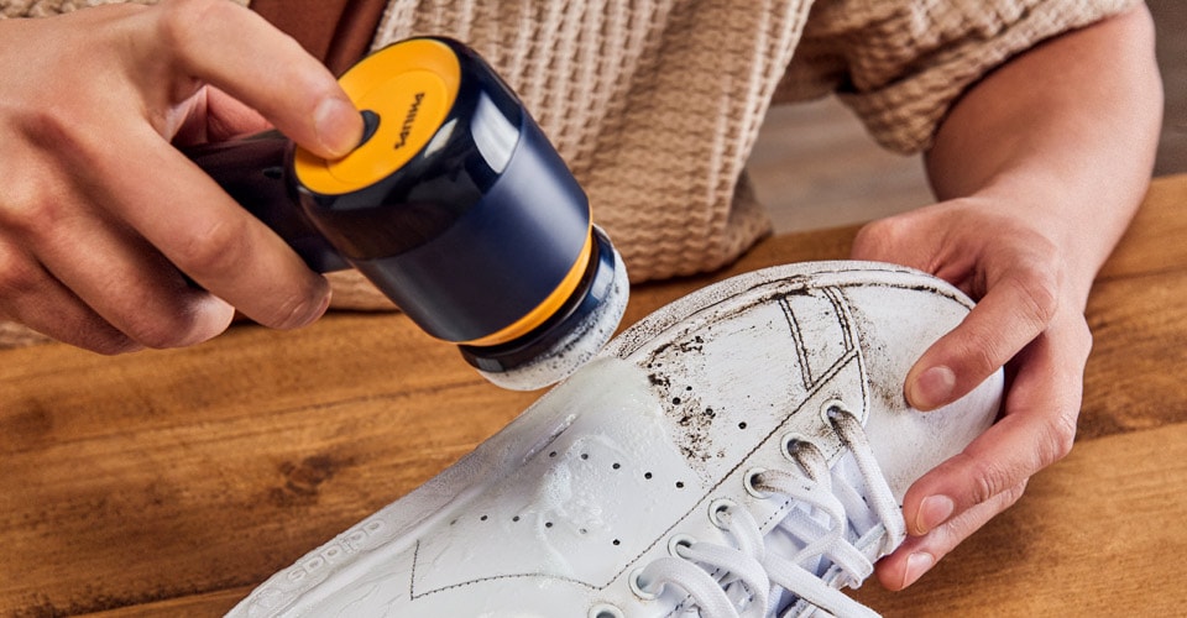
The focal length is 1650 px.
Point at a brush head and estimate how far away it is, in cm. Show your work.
Location: (561, 329)
Edges: (495, 385), (626, 273)
Size in the image = √((626 − 495)² + (385 − 273)²) = 172 px
True size ≈ 5.0 cm
Distance from the camera = focal length × true size ÷ size in the image = 1650 × 5.0 ÷ 172 = 48.0 cm
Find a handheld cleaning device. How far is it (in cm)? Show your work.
Location: (444, 211)
Edges: (262, 134), (615, 326)
Size in the image = √((615 − 262)² + (326 − 134)²) = 402 px
True size ≈ 11.0 cm
Distance from the camera = focal length × true size ÷ size in the image = 1650 × 11.0 ÷ 402 = 45.1 cm
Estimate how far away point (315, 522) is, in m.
0.614
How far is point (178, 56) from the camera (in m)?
0.447
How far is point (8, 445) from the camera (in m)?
0.651
